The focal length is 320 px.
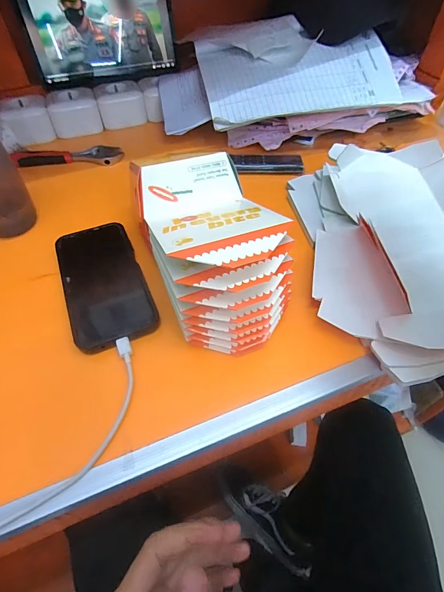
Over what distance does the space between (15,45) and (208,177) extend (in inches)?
18.29

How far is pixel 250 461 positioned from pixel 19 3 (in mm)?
1029

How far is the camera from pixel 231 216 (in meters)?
0.29

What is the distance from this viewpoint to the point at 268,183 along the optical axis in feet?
1.53

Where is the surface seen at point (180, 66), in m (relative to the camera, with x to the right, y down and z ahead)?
(-0.078, -0.432, 0.612)

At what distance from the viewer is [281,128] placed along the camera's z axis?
1.699 ft

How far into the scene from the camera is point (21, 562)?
2.256 feet

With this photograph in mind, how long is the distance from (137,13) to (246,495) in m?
0.98

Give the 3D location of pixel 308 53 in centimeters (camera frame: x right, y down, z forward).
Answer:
(13.4, -37.7, 50.5)

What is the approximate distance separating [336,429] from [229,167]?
1.419 feet

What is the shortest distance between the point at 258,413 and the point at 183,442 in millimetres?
66

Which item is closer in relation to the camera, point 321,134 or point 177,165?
point 177,165

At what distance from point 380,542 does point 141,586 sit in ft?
1.28

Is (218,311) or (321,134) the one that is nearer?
(218,311)

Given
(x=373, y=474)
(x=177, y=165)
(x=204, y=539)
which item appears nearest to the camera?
(x=204, y=539)

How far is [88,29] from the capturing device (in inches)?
21.30

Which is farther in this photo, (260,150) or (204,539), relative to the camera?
(260,150)

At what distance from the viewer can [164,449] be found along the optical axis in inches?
10.04

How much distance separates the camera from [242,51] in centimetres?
52.2

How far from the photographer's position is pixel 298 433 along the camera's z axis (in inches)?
35.43

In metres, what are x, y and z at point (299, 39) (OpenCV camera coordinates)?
(0.121, -0.402, 0.510)

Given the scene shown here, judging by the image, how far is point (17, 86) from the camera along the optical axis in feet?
1.80

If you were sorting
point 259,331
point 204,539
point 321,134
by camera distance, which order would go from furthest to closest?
1. point 321,134
2. point 259,331
3. point 204,539
